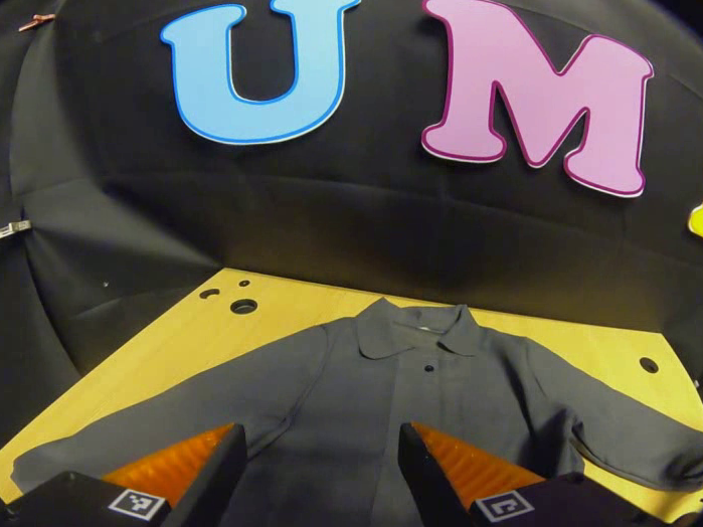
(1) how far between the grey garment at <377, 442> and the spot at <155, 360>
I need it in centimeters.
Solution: 36
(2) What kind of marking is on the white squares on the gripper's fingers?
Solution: A blocky black-and-white marker pattern
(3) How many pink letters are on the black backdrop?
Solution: There is one pink letter.
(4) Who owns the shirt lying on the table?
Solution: Can't tell from the photo
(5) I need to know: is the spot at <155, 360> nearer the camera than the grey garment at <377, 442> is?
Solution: nope
